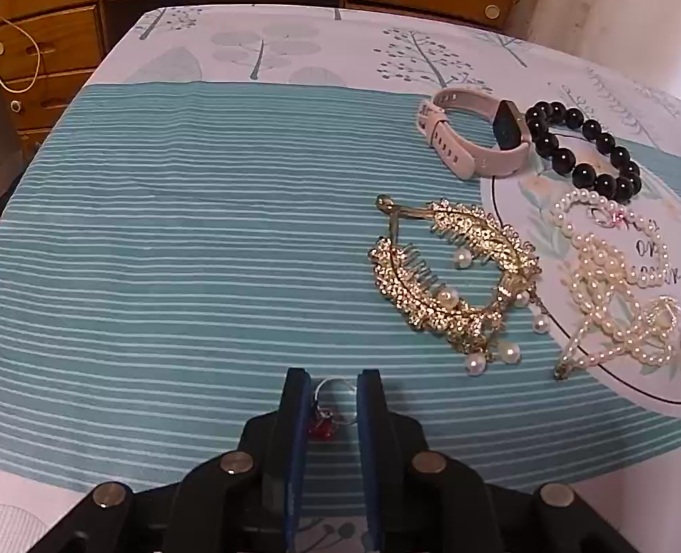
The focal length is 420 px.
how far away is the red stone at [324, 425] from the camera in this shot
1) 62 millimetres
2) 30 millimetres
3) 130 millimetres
3
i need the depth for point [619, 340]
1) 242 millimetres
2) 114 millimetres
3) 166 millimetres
3
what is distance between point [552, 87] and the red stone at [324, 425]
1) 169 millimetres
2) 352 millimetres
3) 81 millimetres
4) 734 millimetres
2
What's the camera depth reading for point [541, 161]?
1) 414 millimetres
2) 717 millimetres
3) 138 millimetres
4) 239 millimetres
4
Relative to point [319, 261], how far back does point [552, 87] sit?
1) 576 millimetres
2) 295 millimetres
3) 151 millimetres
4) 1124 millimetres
3
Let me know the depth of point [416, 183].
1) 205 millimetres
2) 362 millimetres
1
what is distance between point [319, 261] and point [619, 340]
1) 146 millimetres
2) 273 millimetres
1
